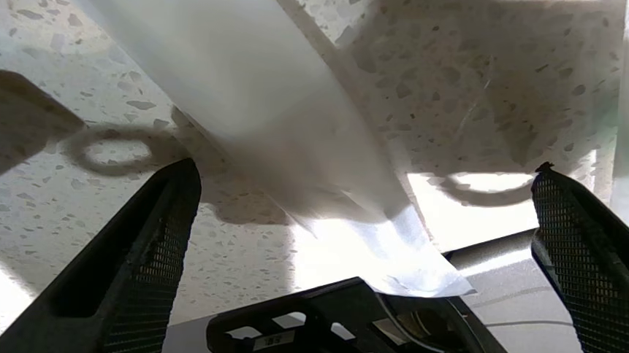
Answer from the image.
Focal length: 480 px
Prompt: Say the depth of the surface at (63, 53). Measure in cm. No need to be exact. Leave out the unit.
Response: 10

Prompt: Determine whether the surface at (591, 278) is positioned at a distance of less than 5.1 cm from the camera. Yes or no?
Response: No.

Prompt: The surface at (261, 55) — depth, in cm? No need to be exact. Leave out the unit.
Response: 10

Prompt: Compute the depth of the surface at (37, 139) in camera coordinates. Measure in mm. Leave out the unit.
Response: 121

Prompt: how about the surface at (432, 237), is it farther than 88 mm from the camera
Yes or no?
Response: Yes.

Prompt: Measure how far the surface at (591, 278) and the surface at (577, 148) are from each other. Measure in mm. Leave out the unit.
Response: 46

